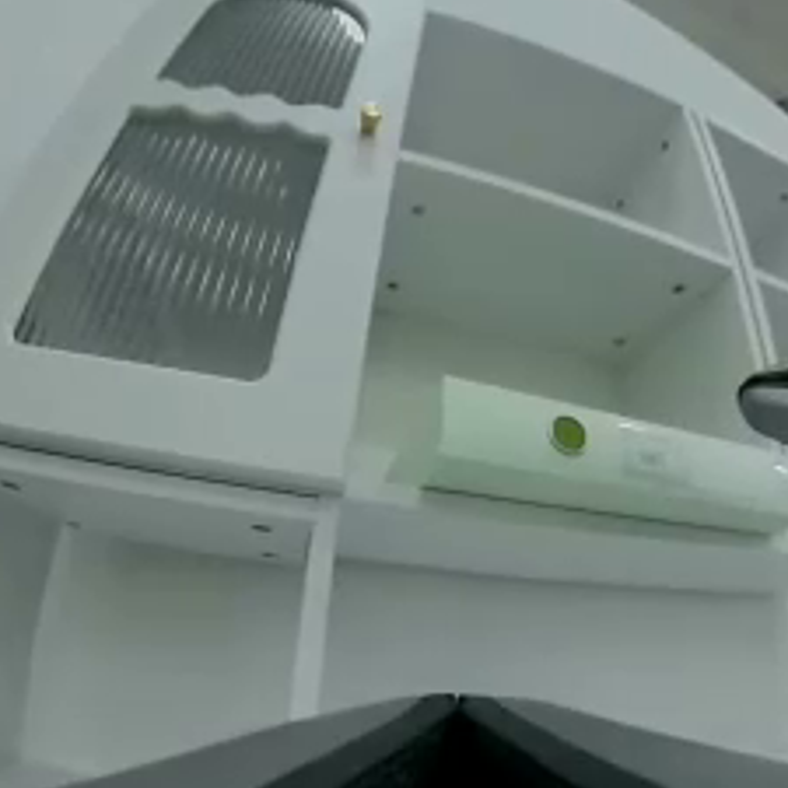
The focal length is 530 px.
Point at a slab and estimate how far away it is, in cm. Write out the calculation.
Pixel: (600, 467)
Endpoints: (597, 513), (614, 413)
Span in pixels = √((614 - 597)² + (513 - 413)²) = 101 px
Actual span ≈ 7.1 cm
Distance from the camera = focal length × actual span / span in pixels = 530 × 7.1 / 101 = 37.3 cm
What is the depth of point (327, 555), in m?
0.316
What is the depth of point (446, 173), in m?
0.464
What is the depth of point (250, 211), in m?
0.371
